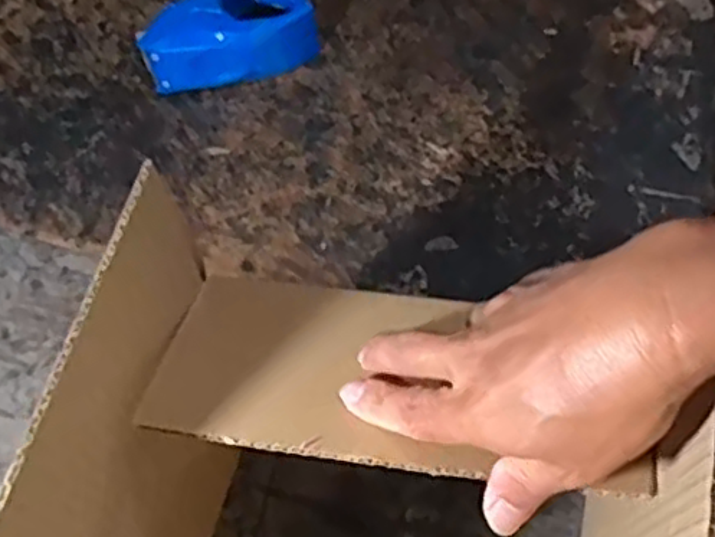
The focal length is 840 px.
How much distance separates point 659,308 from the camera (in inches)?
10.73

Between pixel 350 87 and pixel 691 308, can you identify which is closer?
pixel 691 308

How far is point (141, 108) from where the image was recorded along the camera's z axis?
75.0cm

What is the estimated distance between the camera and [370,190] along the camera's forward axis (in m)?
0.700

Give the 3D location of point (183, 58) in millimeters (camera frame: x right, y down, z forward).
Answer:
(-148, -179, 713)

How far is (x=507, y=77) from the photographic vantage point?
73.9cm

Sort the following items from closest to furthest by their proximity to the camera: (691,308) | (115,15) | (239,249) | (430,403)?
(691,308), (430,403), (239,249), (115,15)

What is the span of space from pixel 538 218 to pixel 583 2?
0.230 metres

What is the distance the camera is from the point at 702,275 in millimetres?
270

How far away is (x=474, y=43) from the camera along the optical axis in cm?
76.1

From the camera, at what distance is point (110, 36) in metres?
0.786

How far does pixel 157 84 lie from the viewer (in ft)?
2.470

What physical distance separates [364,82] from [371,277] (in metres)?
0.192

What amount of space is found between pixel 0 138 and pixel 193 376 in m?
0.452

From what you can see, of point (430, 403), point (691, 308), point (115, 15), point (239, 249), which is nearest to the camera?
point (691, 308)

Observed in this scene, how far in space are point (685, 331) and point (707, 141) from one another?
48.2 cm

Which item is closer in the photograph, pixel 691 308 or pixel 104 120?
pixel 691 308

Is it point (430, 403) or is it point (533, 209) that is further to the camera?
point (533, 209)

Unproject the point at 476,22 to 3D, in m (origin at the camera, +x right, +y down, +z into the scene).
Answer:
(0.110, -0.226, 0.770)

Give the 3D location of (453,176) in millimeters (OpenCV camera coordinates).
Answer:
(81, -77, 703)

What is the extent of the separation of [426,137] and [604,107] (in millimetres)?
154

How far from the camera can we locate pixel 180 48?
709 mm

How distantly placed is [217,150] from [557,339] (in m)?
0.490
